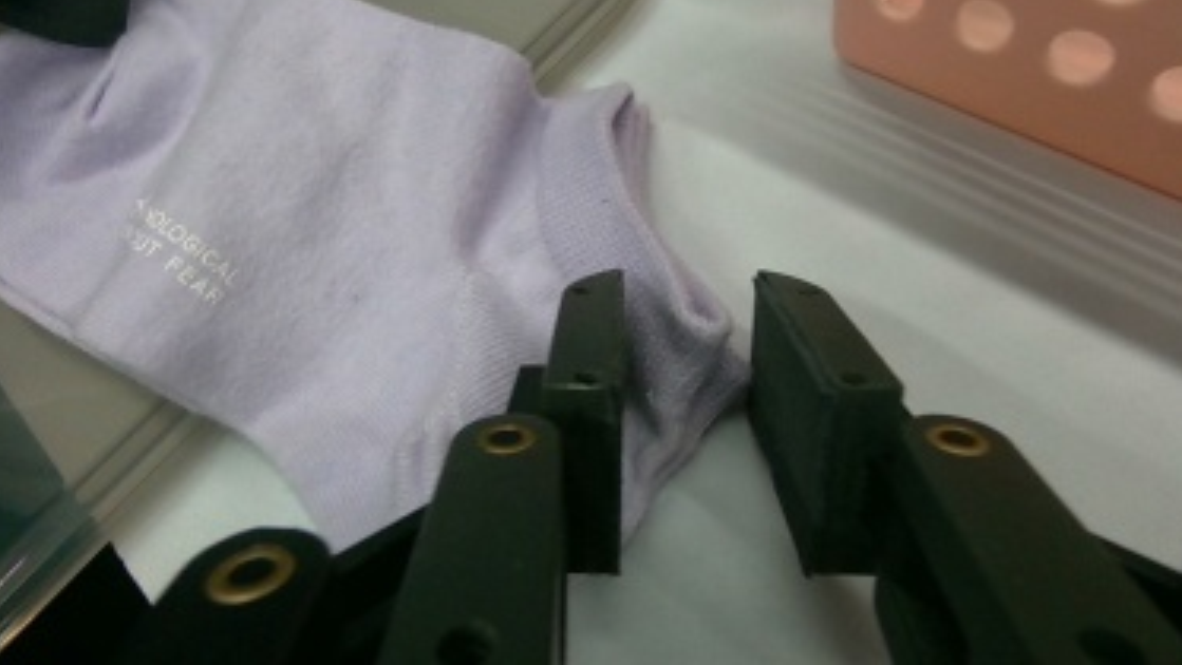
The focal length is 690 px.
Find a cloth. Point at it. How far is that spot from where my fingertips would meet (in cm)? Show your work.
Where the fingertips would meet: pixel (682, 337), depth ~ 11.2 cm
Cloth: pixel (293, 207), depth ~ 12.5 cm
Ahead = object depth - fingertip depth = 12.5 - 11.2 = 1.3 cm
Right of the fingertips ~ -7.0 cm
Down from the fingertips ~ -2.3 cm
Total distance = sqrt(ahead**2 + right**2 + down**2) = sqrt(1.3**2 + (-7.0)**2 + (-2.3)**2) = 7.5 cm
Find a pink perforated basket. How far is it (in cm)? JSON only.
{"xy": [1094, 23], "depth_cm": 9.8}
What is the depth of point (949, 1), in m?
0.11
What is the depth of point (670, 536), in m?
0.10
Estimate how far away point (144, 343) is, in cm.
11.2
